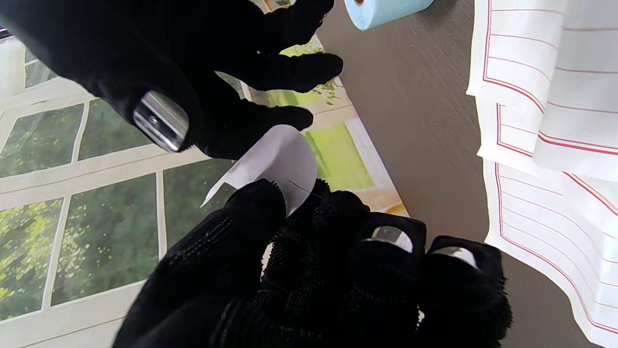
From the viewpoint of this photo, point x=318, y=34 is 64.1 cm away.
The camera sees point x=301, y=103 at a depth of 58.7 cm.
The real-world distance between point x=568, y=109 and point x=333, y=143 is approximately 41.7 cm.
